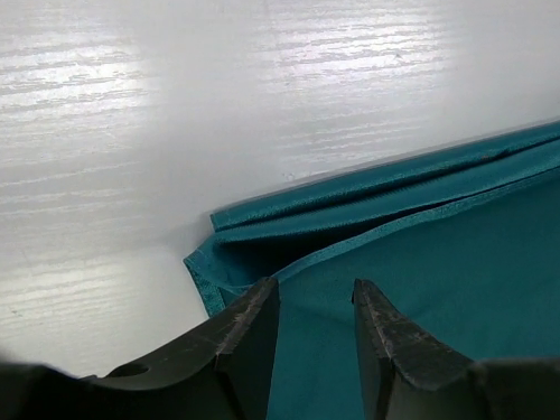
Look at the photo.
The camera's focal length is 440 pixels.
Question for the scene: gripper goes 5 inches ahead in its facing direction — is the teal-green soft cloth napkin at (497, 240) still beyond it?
No.
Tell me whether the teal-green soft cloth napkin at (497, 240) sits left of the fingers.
No.
